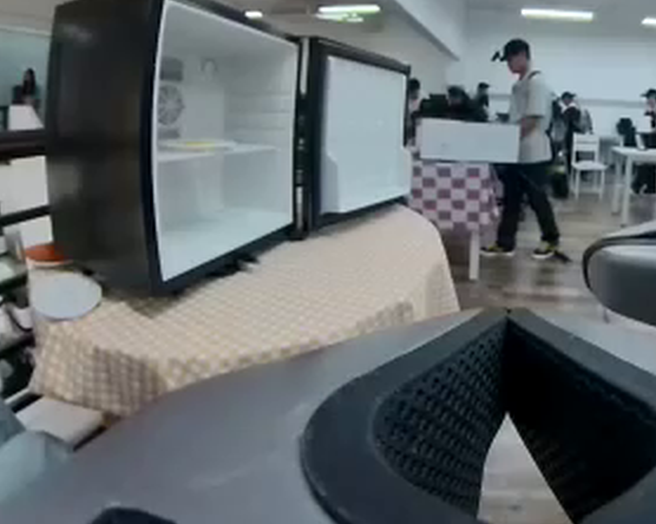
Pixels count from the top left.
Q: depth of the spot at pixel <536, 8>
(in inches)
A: 124.0 in.
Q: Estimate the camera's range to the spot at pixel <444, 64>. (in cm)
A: 400.0 cm.
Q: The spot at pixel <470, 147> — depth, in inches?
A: 72.7 in.
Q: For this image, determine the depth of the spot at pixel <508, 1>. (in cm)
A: 327.6 cm.
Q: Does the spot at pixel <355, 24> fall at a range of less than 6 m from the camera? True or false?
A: True.
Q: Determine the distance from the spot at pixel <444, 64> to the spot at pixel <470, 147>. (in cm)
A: 292.8 cm.
